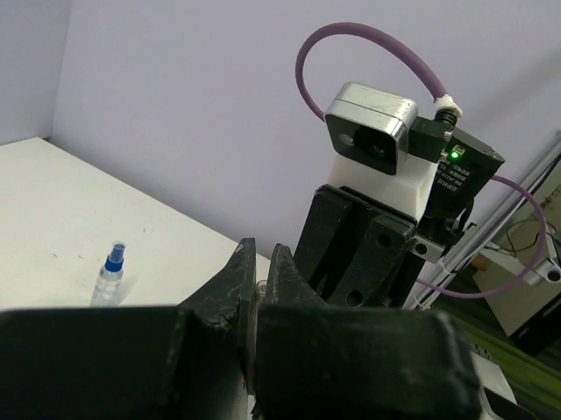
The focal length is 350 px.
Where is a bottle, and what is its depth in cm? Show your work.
Position in the image: (110, 276)
Edges: (99, 273), (122, 277)
Size in pixels = √((122 - 99)² + (277 - 273)²) = 23 px
True size ≈ 3.1 cm
Depth = focal length · true size / size in pixels = 350 · 3.1 / 23 = 47.2 cm
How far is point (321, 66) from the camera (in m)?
0.68
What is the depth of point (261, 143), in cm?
76.6
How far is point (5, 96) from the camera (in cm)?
68.0
